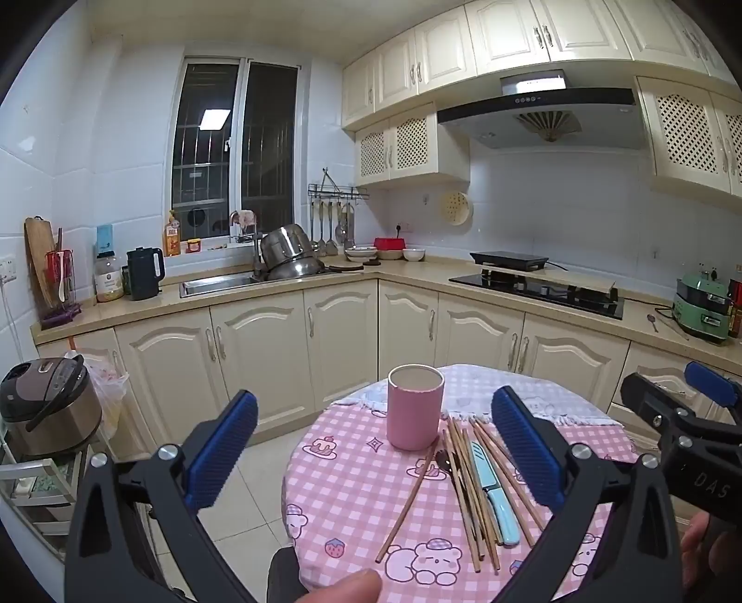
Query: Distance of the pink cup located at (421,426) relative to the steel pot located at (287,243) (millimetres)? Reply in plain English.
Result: About 1289 mm.
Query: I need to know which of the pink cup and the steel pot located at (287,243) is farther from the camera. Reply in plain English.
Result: It would be the steel pot.
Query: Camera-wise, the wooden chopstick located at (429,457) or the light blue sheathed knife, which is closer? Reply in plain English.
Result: The light blue sheathed knife.
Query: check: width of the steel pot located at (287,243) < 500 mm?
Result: yes
